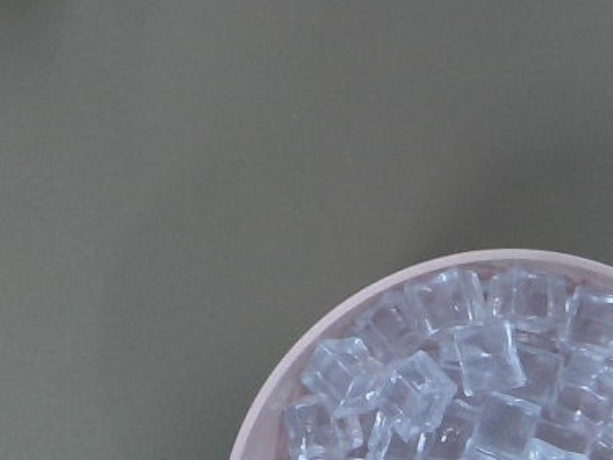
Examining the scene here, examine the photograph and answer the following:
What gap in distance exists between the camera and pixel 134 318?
1.207ft

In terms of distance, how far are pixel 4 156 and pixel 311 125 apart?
0.146 m

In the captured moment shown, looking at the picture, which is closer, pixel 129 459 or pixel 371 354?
pixel 371 354

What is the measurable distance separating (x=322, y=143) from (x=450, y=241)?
0.248 feet

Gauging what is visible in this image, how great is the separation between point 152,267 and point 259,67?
106 millimetres

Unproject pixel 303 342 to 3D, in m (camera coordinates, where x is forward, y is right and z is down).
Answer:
(0.267, -0.001, 0.039)

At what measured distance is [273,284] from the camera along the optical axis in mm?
361

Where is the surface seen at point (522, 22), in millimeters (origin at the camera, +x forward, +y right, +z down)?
(346, 101, -98)

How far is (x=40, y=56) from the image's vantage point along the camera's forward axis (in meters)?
0.367

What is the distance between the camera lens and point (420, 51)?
35.1 cm

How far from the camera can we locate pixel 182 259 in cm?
36.5

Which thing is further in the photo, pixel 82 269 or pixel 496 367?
pixel 82 269

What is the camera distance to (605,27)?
13.48 inches

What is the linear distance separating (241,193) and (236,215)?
0.034 ft

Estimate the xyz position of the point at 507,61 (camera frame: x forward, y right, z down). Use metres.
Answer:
(0.347, 0.094, -0.079)

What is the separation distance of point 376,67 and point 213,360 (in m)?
0.157

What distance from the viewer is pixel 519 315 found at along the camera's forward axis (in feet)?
0.942

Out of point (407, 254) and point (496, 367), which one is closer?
point (496, 367)

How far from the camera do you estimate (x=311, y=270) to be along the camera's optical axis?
36.0 centimetres

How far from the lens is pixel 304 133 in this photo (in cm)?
35.8

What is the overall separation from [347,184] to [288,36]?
75 millimetres

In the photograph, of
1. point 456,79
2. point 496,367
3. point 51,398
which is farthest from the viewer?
point 51,398

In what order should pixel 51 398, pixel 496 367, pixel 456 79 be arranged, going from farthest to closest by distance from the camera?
pixel 51 398
pixel 456 79
pixel 496 367
